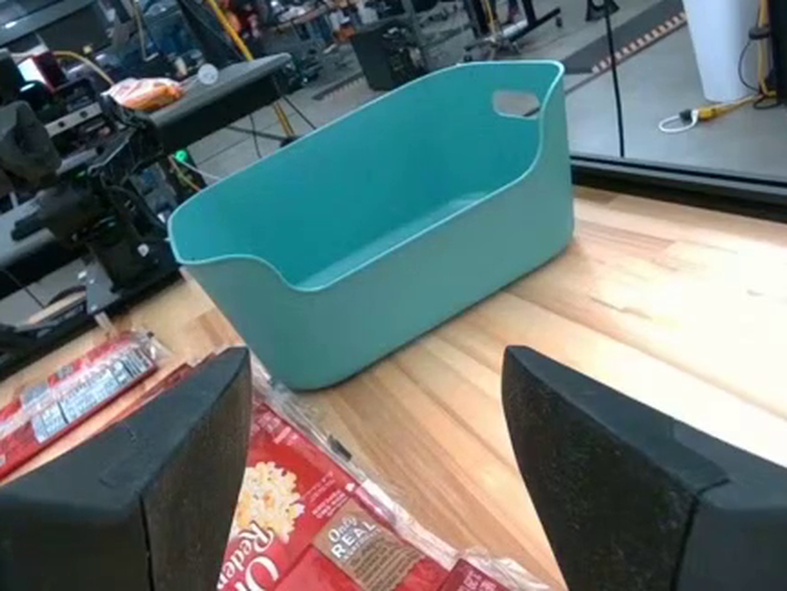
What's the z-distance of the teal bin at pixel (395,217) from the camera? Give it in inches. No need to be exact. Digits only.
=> 21
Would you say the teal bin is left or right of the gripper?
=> right
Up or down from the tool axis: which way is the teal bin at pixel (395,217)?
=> down
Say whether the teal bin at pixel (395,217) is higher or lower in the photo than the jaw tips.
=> higher
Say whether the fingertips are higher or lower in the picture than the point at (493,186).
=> lower
